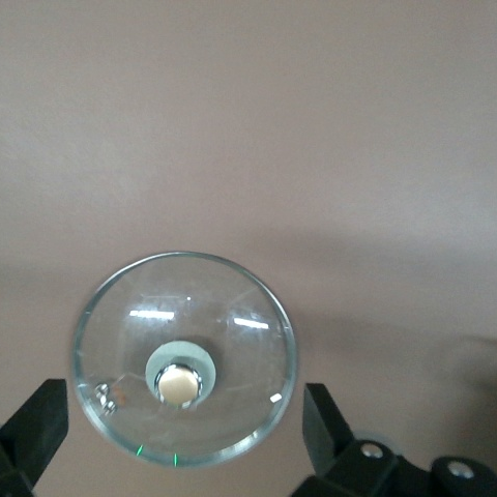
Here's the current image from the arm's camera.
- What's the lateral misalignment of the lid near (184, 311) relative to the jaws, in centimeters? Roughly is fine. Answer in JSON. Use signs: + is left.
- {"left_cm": 2}
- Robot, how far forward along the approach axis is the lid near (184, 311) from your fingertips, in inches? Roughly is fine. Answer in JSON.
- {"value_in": 10}
